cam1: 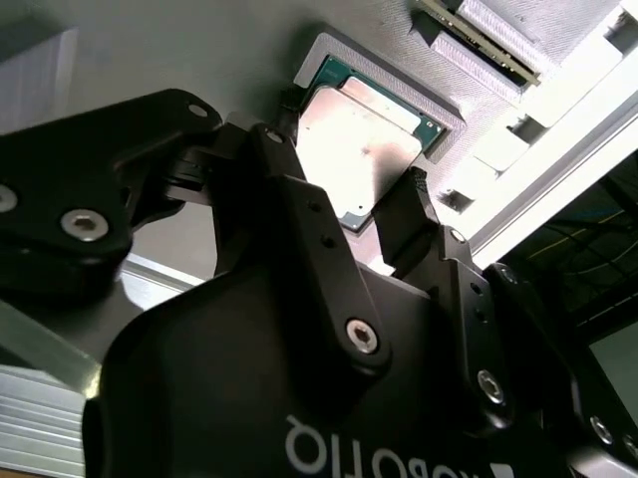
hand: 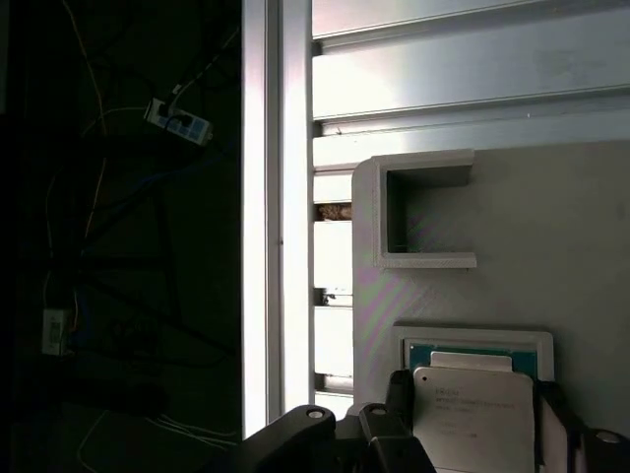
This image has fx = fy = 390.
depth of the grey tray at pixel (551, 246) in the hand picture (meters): 0.13
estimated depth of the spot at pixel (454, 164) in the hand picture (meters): 0.12
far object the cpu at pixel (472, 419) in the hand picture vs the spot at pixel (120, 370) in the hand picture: spot at pixel (120, 370) in the hand picture
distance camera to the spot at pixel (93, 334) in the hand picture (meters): 1.15
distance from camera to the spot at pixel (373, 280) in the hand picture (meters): 0.15
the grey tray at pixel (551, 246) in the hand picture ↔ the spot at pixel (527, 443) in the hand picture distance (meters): 0.06
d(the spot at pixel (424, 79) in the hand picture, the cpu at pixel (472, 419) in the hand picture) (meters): 0.13
